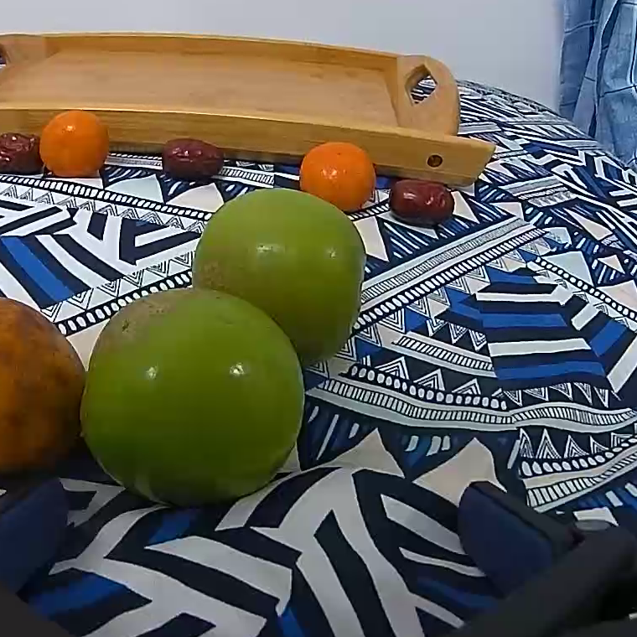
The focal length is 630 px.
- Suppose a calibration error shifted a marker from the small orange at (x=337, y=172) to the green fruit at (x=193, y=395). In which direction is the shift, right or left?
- Left.
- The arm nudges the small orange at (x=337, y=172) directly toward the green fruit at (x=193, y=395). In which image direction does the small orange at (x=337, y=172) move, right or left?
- Left.
